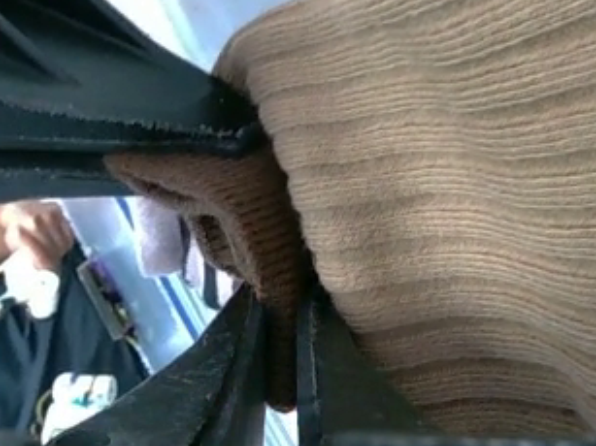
**Question:** Please compare the spot at 595,421 and the spot at 59,61 and say which is nearer to the camera.
**Answer:** spot at 595,421

**Question:** how far is it the spot at 595,421 to the spot at 292,84
[inches] Number only.
**Answer:** 2.6

**Question:** The spot at 292,84: less than 8 in from camera? Write 1 for yes and 0 for no.
**Answer:** 1

**Question:** Camera-to-spot at 416,115 range in inches? Number only.
**Answer:** 4.0

**Question:** Does the camera see the spot at 286,233 at a greater distance than the spot at 595,14? Write 1 for yes and 0 for no.
**Answer:** 1

**Question:** Tell me the distance between the camera and the spot at 284,63. [inches] Number only.
**Answer:** 4.8

